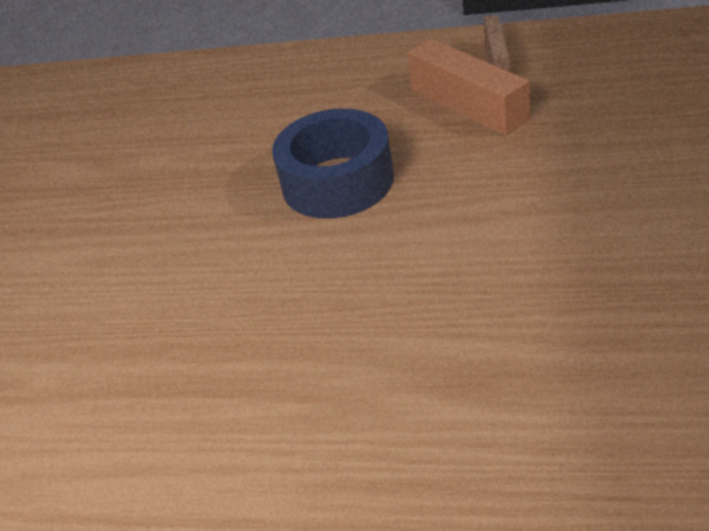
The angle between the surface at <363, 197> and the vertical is 0°.
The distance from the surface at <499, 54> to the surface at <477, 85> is 70 millimetres.
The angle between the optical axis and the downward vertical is 47°.
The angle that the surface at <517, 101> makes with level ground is 90°.
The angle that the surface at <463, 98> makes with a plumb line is 0°.
